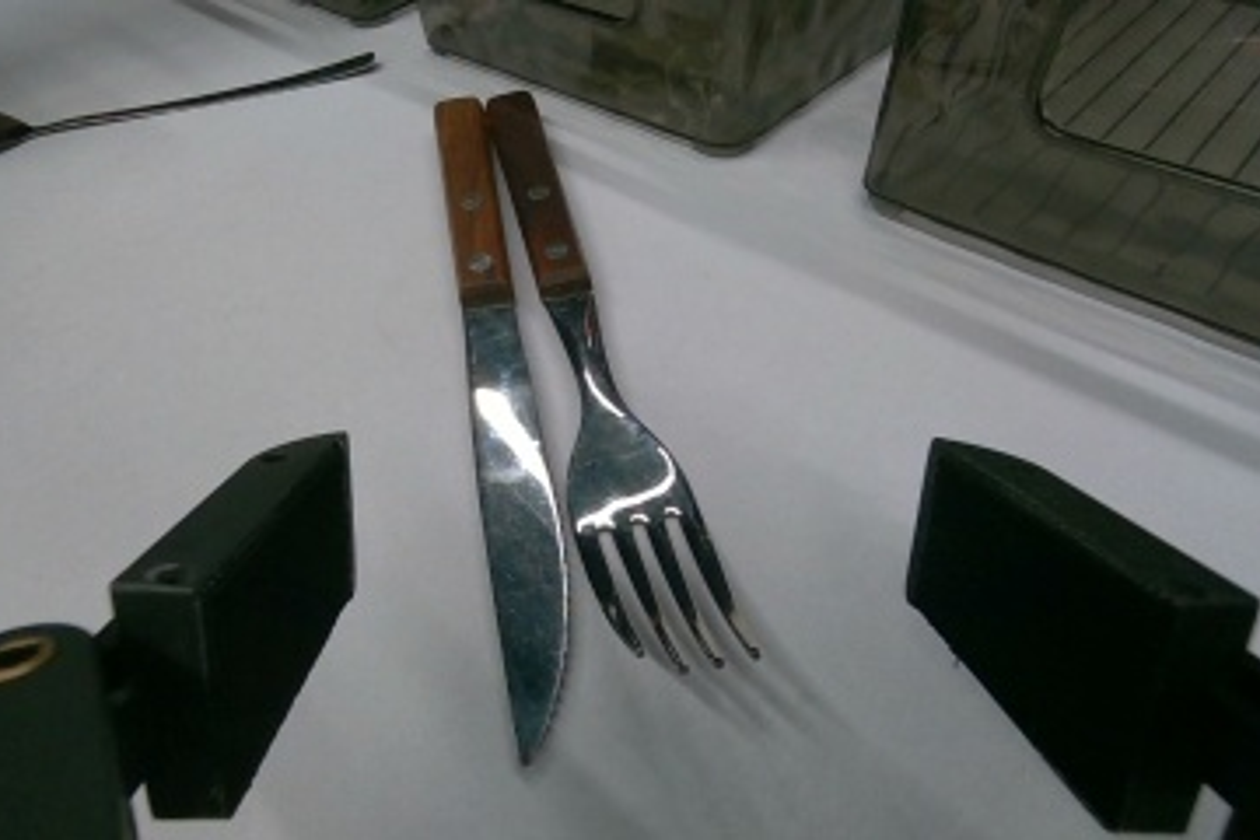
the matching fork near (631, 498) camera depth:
5.8 in
